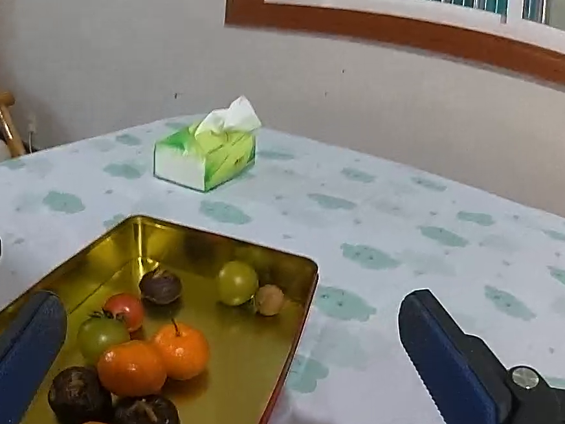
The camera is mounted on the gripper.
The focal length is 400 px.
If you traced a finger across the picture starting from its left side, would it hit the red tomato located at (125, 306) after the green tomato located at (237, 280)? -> no
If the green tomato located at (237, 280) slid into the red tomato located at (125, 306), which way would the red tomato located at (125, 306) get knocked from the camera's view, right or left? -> left
